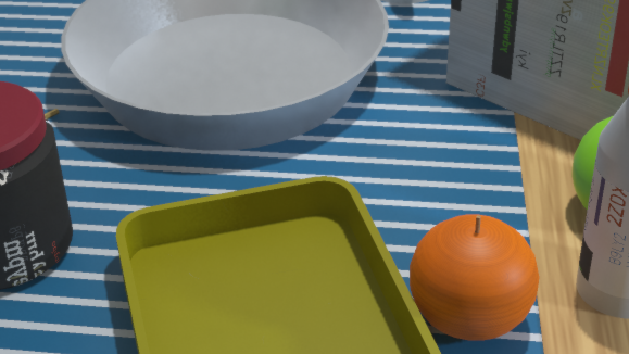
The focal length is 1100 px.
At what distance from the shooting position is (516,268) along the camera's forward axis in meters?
0.572

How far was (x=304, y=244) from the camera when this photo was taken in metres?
0.668

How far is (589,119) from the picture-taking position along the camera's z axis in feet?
2.428

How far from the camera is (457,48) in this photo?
0.791 meters

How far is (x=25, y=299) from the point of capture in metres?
0.639

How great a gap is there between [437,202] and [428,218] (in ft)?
0.058

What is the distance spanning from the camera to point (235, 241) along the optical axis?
2.205 ft

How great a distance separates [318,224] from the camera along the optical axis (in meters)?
0.684

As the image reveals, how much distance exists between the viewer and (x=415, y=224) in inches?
27.05

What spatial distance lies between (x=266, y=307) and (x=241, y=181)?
0.411 feet

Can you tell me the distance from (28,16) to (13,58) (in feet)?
0.223

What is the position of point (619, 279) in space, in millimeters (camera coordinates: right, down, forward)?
(165, 56, 602)

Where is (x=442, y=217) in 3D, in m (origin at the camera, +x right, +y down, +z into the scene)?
(0.080, 0.025, 0.692)

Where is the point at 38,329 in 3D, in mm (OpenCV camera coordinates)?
(-156, 87, 618)

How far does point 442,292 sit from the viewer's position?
22.53 inches

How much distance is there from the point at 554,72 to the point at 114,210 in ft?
1.004
